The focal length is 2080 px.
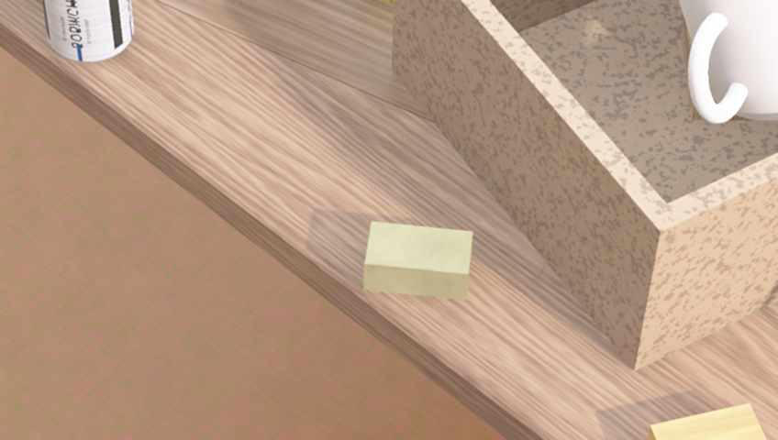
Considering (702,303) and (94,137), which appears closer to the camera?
(702,303)

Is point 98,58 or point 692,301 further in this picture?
point 98,58

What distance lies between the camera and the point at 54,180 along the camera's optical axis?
6.578 feet

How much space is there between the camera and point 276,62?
4.196ft

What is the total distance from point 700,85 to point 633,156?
16.0 cm

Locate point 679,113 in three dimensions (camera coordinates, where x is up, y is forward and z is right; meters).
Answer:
(0.064, 1.253, 0.175)

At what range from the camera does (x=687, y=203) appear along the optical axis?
3.456 ft

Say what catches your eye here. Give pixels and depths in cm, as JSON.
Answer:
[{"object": "block", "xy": [417, 260], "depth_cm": 115.0}]

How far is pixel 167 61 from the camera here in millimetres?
1278

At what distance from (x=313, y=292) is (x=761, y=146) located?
0.754m

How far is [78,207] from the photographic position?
1983mm

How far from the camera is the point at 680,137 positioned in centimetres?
124.0

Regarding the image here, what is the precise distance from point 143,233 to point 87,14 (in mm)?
740

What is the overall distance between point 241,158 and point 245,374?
65.9 centimetres

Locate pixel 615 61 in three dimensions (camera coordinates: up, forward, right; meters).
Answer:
(0.097, 1.279, 0.139)

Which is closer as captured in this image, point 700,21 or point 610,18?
point 700,21

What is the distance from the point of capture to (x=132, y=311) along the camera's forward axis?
1.906m

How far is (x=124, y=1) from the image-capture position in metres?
1.253
